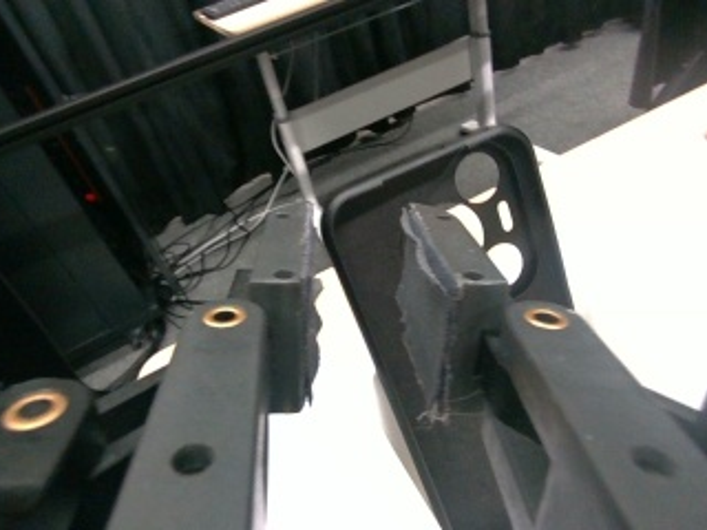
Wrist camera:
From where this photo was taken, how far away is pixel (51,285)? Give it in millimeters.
1205
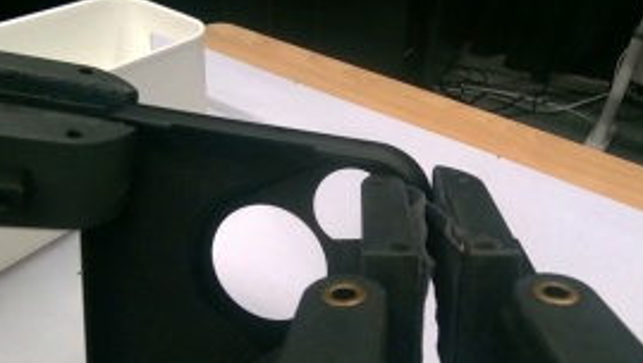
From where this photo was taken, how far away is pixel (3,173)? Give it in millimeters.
81
